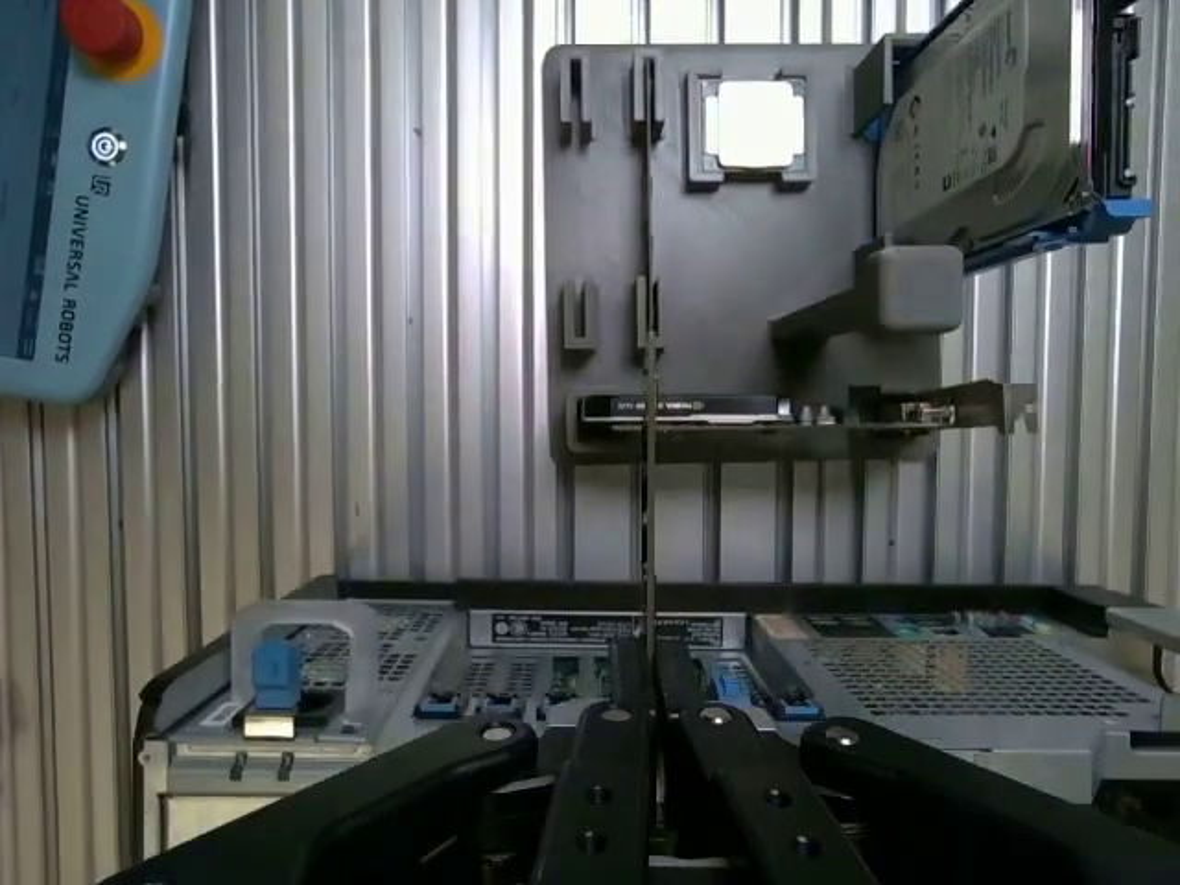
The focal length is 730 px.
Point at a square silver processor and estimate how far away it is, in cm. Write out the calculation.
Location: (756, 118)
Opposite edges: (705, 125), (804, 125)
Apparent span = 804 - 705 = 99 px
Actual span ~ 5.0 cm
Depth = focal length * actual span / apparent span = 730 * 5.0 / 99 = 36.9 cm
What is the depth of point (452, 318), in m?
0.383
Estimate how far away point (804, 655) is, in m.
0.312
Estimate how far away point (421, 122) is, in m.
0.380
